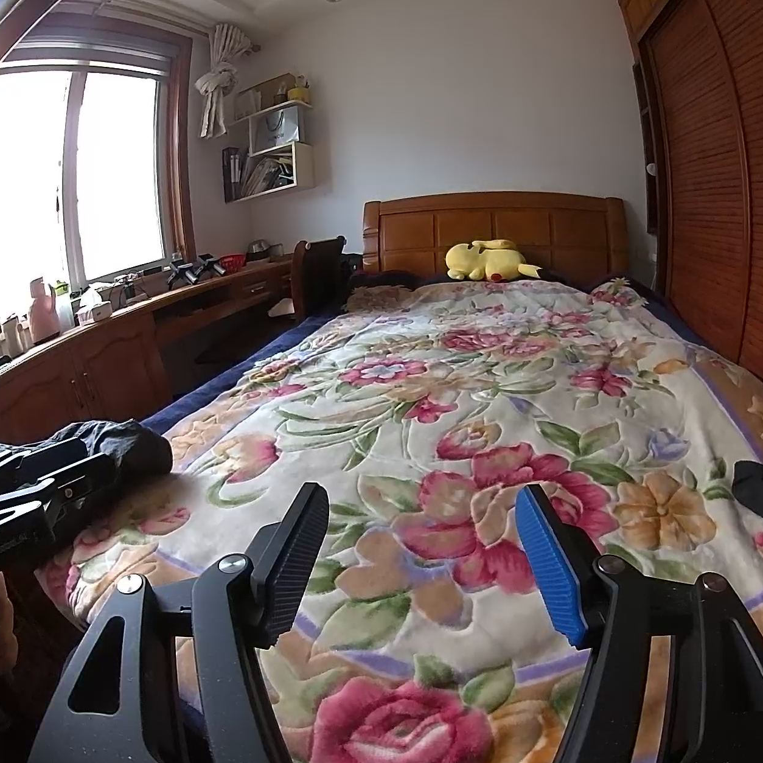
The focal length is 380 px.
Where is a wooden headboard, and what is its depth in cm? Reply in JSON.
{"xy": [568, 234], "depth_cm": 167.3}
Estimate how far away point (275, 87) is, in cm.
162.5
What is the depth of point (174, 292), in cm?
124.4
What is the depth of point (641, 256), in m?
1.68
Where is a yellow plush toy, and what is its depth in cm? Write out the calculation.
Pixel: (497, 259)
Endpoints: (446, 264), (524, 258)
Apparent span = √((524 - 446)² + (264 - 258)²) = 78 px
True span ≈ 34.9 cm
Depth = focal length · true span / apparent span = 380 · 34.9 / 78 = 170.0 cm
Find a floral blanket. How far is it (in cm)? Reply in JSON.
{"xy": [423, 654], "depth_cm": 21.2}
